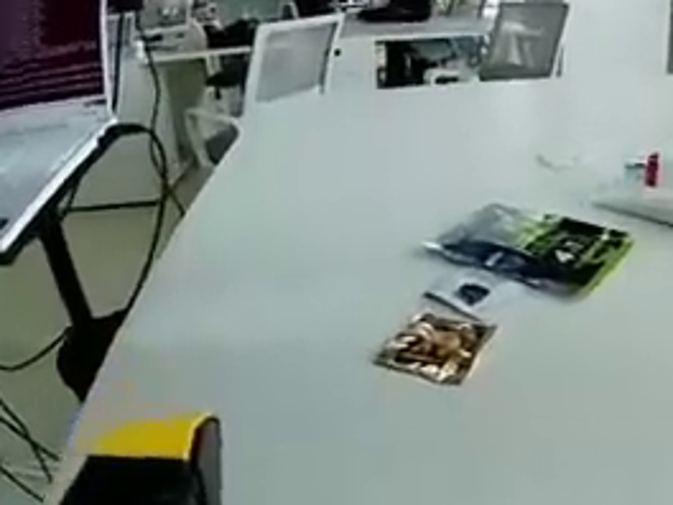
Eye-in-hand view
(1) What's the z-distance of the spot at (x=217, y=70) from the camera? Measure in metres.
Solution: 2.99
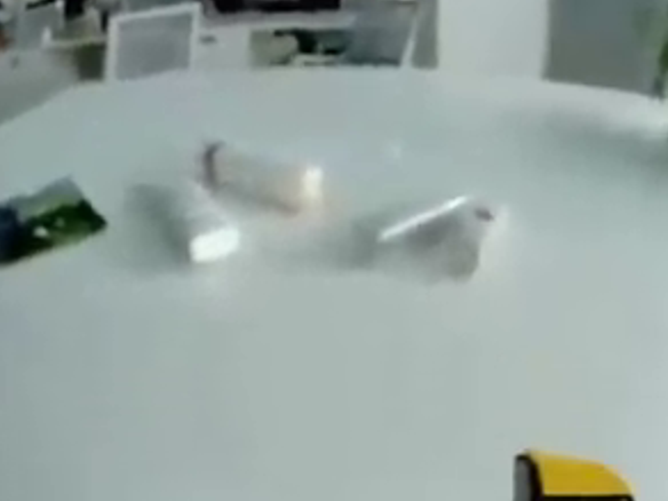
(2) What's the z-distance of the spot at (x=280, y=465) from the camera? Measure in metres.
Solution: 0.22
